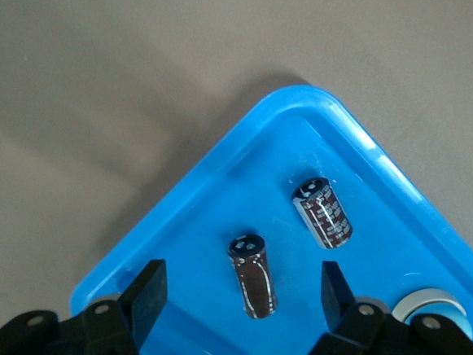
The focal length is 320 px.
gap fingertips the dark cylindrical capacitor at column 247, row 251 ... 7.6 centimeters
